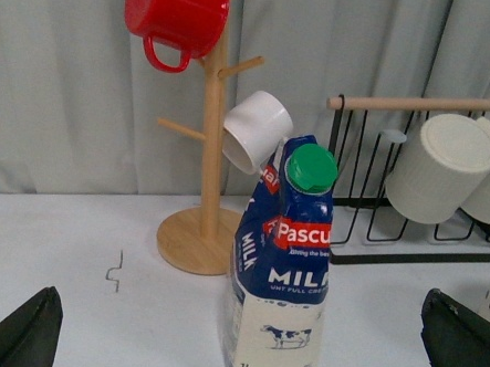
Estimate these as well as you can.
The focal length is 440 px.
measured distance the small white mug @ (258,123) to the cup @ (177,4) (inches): 6
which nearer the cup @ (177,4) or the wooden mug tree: cup
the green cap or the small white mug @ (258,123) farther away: small white mug
